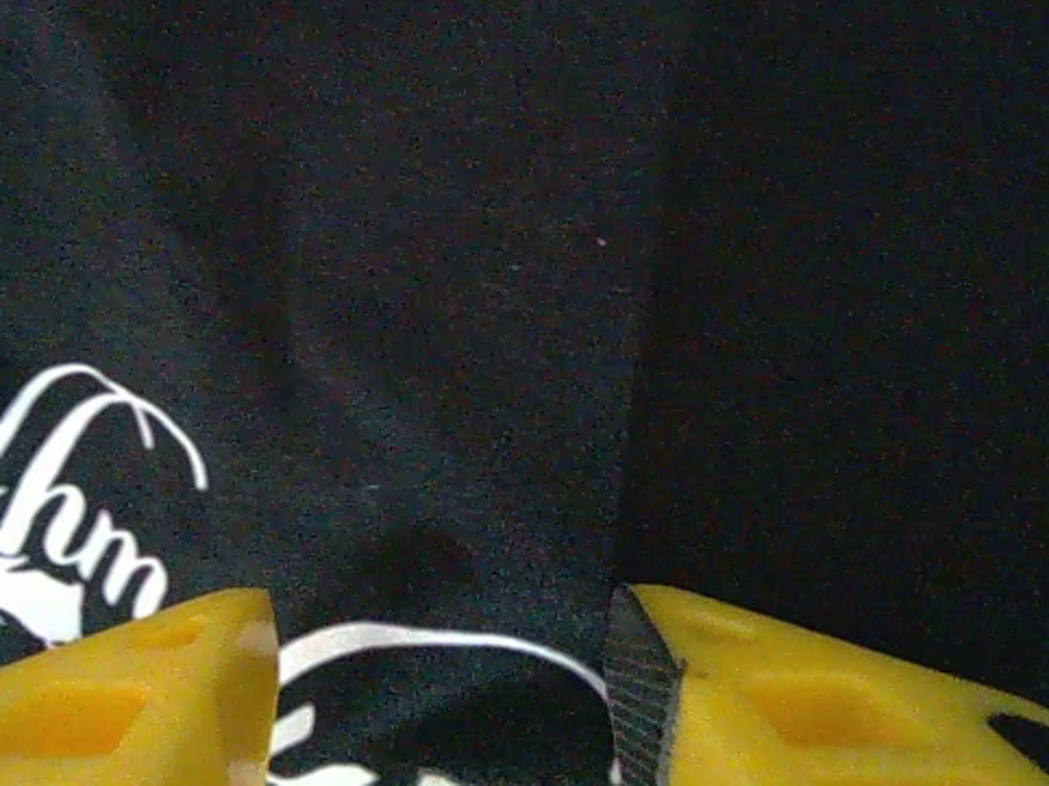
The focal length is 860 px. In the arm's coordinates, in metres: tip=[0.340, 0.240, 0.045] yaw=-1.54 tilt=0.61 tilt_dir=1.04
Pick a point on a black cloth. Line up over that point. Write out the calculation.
Black cloth: at (297, 127)
Where the gripper would land: (505, 576)
Error right in the image ≈ -0.031 m
Error up in the image ≈ 0.056 m
Image right, in the arm's axes = (cos(yaw), sin(yaw)) = (cos(-1.54), sin(-1.54)) = (0.031, -1.000)
Image up, in the arm's axes = (-sin(yaw), cos(yaw)) = (1.000, 0.031)
Move = error right × image right + error up × image up = -0.031 × (0.031, -1.000) + 0.056 × (1.000, 0.031) = (0.055, 0.033) m
Target = tip + move = (0.340, 0.240) + (0.055, 0.033) = (0.395, 0.273) m
Length of the move = √(0.055² + 0.033²) = 0.064 m
Lined up to begin with (within 0.02 m)? 0.064 ≥ 0.02, so no
